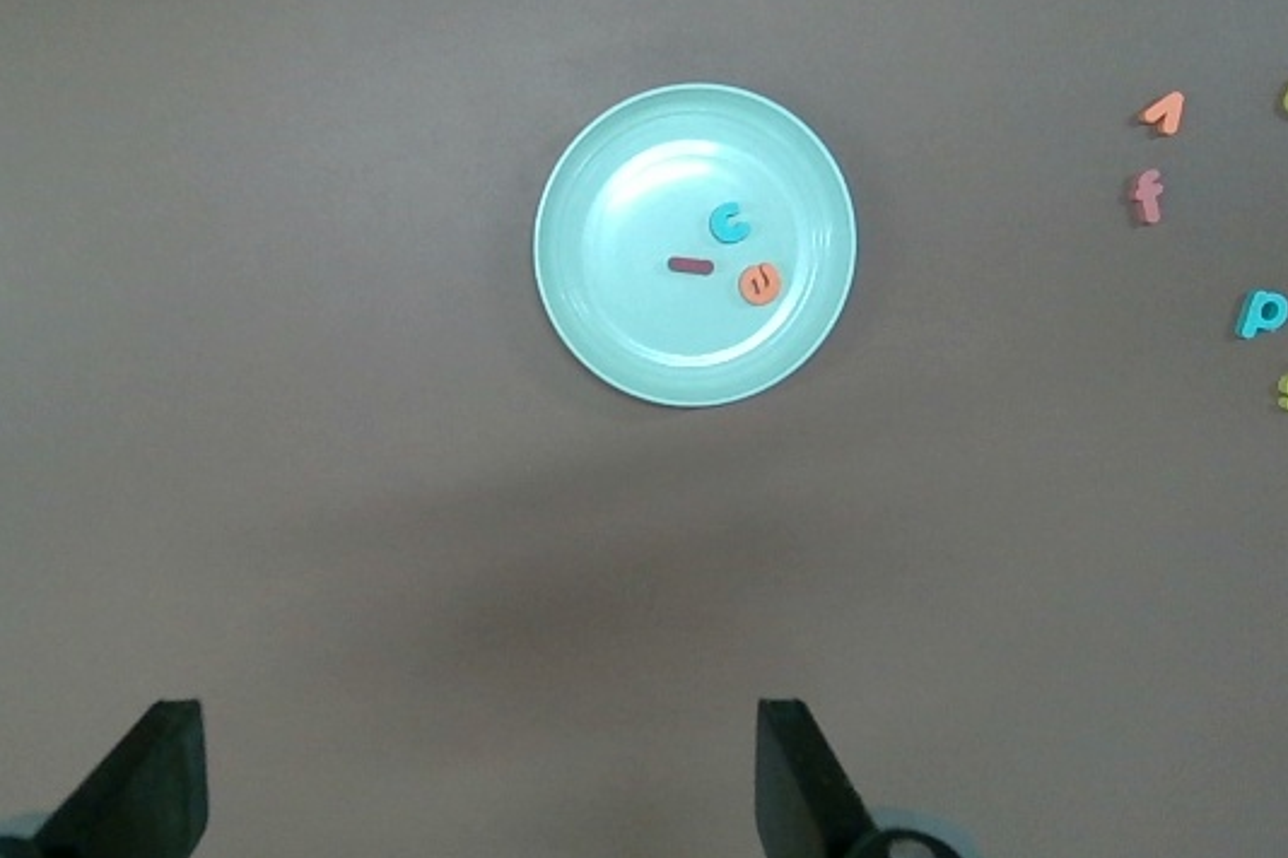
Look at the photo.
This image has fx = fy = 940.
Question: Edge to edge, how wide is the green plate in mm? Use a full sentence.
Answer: The true width of the green plate is 196mm.

